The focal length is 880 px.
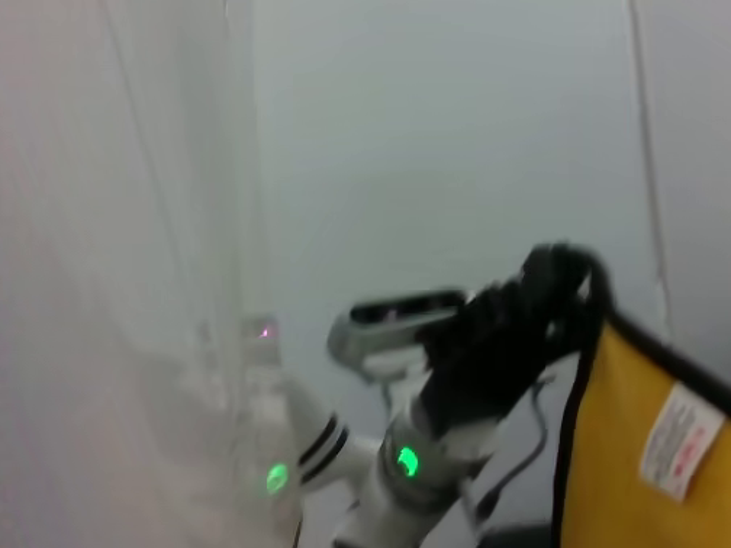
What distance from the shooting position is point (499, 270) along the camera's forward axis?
0.808m

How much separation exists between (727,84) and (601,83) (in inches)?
4.10

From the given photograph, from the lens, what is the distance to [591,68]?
767mm

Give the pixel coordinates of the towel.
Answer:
[644,513]

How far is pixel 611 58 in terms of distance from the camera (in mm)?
762

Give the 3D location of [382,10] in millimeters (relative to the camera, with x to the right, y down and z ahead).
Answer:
(15, -238, 794)

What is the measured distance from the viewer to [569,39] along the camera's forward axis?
767mm

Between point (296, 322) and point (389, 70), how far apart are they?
0.831 ft

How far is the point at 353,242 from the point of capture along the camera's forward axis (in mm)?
828

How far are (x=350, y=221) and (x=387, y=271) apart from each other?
6.0 centimetres

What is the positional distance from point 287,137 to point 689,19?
1.210 ft

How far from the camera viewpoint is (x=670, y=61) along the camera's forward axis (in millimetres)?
752

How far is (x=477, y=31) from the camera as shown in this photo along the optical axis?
78.1 centimetres

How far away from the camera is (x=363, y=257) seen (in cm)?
82.8

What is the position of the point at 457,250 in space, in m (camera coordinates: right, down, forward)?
(0.086, -0.022, 0.812)
